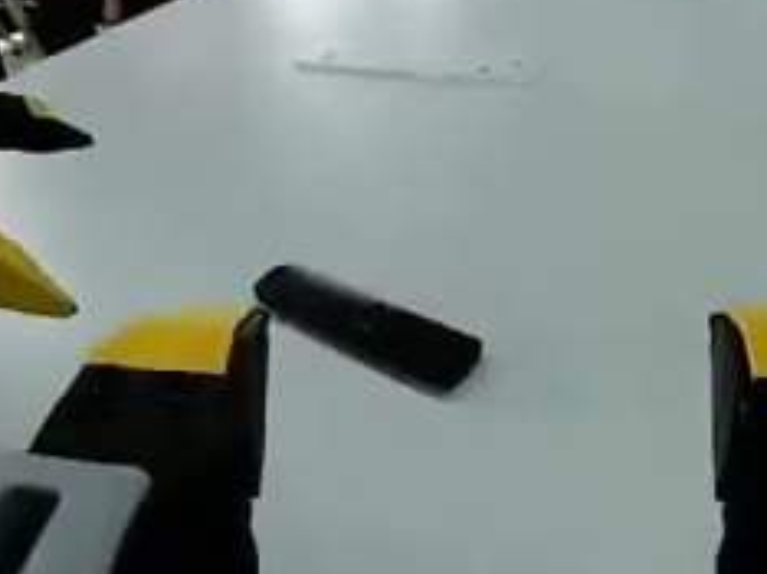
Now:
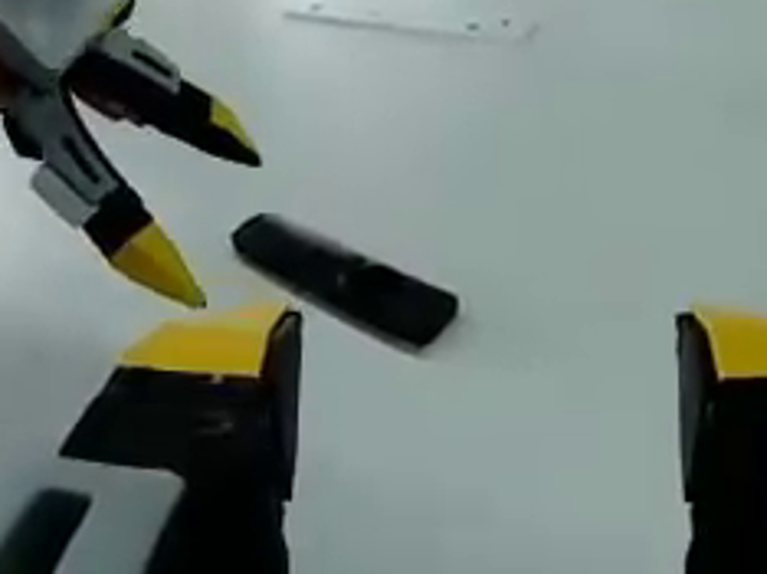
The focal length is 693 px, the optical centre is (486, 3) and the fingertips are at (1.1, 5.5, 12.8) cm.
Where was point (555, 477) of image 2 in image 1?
[580, 509]
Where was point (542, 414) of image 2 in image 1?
[566, 449]
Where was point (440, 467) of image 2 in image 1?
[466, 504]
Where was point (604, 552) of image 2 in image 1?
out of view
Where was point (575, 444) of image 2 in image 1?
[599, 476]
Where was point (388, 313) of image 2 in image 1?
[411, 358]
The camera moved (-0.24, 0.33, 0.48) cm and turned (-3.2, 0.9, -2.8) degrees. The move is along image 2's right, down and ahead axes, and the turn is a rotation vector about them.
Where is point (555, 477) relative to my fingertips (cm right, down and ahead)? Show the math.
Same point in image 1: (580, 509)
Lens distortion: too large to triangulate
Depth ≈ 24.4 cm
Right of the camera ≈ 2.9 cm
Down from the camera ≈ 20.2 cm
Offset = (right, down, depth) - fingertips = (2.9, 20.2, 24.4) - (1.1, 5.5, 12.8) = (1.8, 14.7, 11.6) cm
Between the fingers? no
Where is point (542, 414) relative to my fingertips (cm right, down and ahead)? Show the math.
Same point in image 1: (566, 449)
Lens distortion: too large to triangulate
Depth ≈ 27.7 cm
Right of the camera ≈ 2.6 cm
Down from the camera ≈ 18.9 cm
Offset = (right, down, depth) - fingertips = (2.6, 18.9, 27.7) - (1.1, 5.5, 12.8) = (1.5, 13.4, 14.9) cm
Between the fingers? no
